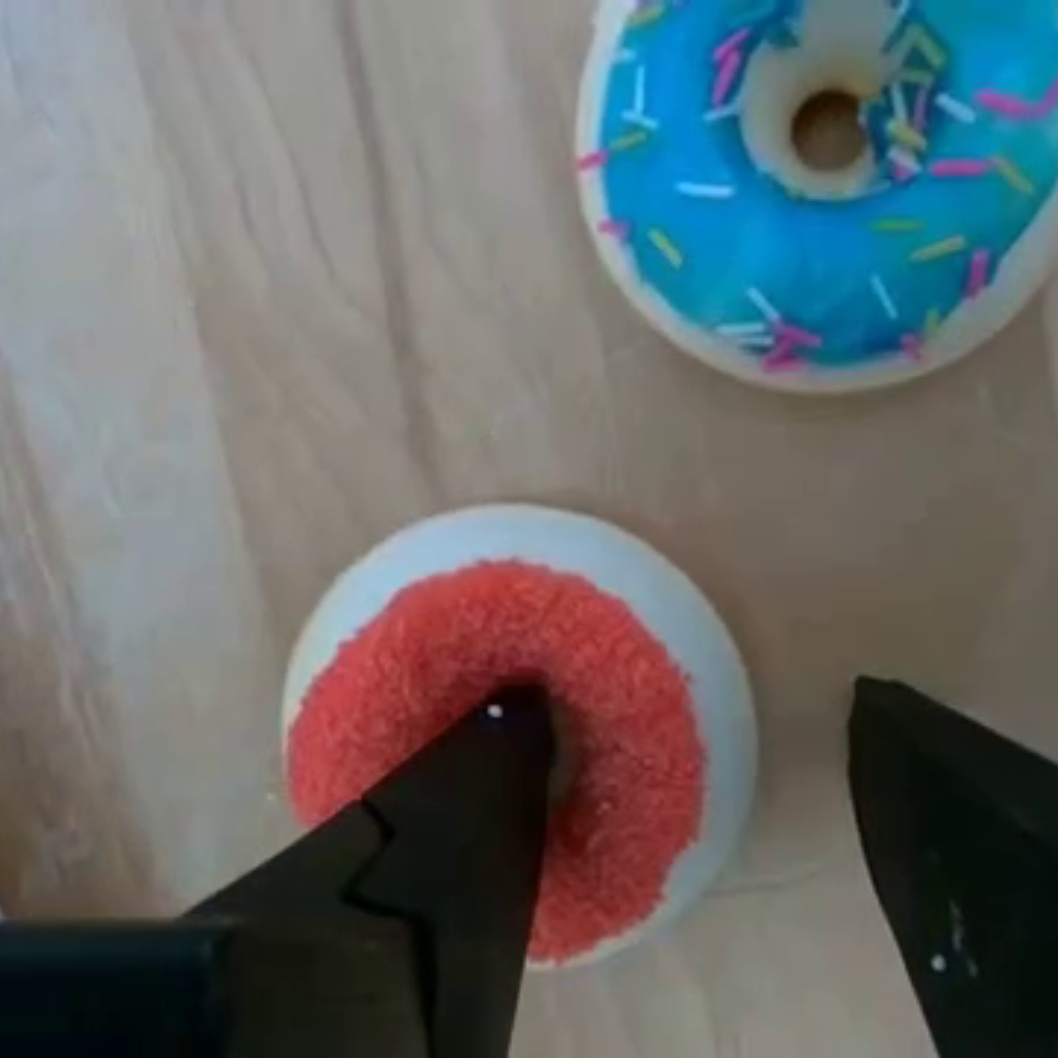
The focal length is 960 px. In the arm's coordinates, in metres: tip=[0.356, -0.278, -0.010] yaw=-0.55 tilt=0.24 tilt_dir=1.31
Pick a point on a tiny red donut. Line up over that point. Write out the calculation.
Tiny red donut: pixel (612, 706)
Going straight down, the gripper lands at: (691, 704)
Offset right in the image ≈ -0.008 m
Offset up in the image ≈ 0.002 m
Image right, in the arm's axes = (cos(yaw), sin(yaw)) = (cos(-0.55), sin(-0.55)) = (0.853, -0.523)
Image up, in the arm's axes = (-sin(yaw), cos(yaw)) = (0.523, 0.853)
Move = offset right × image right + offset up × image up = -0.008 × (0.853, -0.523) + 0.002 × (0.523, 0.853) = (-0.006, 0.006) m
New position = tip + move = (0.356, -0.278) + (-0.006, 0.006) = (0.350, -0.272) m
Length of the move = √((-0.006)² + 0.006²) = 0.008 m
Lined up before moving (within 0.02 m)? 0.008 < 0.02, so yes
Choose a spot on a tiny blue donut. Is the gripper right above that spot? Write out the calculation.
Tiny blue donut: pixel (833, 160)
Going straight down, the gripper lands at: (691, 704)
Offset right in the image ≈ 0.014 m
Offset up in the image ≈ 0.058 m
Image right, in the arm's axes = (cos(yaw), sin(yaw)) = (cos(-0.55), sin(-0.55)) = (0.853, -0.523)
Image up, in the arm's axes = (-sin(yaw), cos(yaw)) = (0.523, 0.853)
Move = offset right × image right + offset up × image up = 0.014 × (0.853, -0.523) + 0.058 × (0.523, 0.853) = (0.042, 0.042) m
New position = tip + move = (0.356, -0.278) + (0.042, 0.042) = (0.398, -0.236) m
Length of the move = √(0.042² + 0.042²) = 0.059 m
Lined up (within 0.02 m)? 0.059 ≥ 0.02, so no
